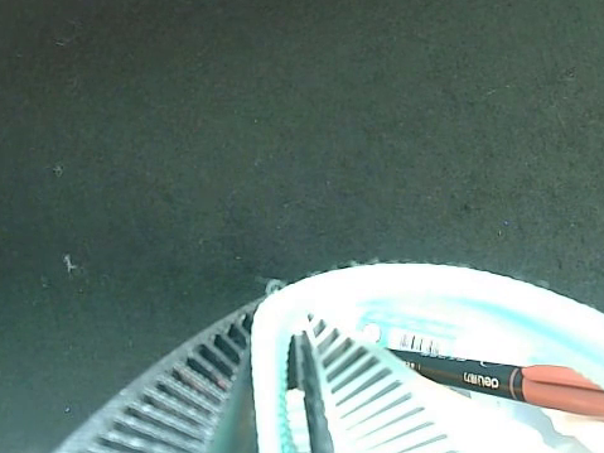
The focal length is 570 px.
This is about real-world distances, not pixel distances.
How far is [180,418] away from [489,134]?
0.21m

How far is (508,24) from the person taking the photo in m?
0.25

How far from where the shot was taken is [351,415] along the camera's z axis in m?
0.09

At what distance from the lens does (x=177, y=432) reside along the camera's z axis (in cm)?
8.8

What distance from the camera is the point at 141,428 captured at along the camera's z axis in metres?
0.09

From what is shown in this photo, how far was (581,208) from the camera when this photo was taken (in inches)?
9.88

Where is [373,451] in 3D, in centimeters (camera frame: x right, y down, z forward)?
(1.1, 3.4, 8.5)

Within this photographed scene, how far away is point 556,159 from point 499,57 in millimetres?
53

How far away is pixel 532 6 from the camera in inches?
9.97

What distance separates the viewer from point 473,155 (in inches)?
10.12

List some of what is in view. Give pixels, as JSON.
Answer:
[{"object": "red cap", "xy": [525, 381]}]

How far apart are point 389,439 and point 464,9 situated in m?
0.23

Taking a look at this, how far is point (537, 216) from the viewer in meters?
0.25

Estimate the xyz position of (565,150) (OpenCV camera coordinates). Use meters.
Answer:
(0.119, -0.034, 0.252)
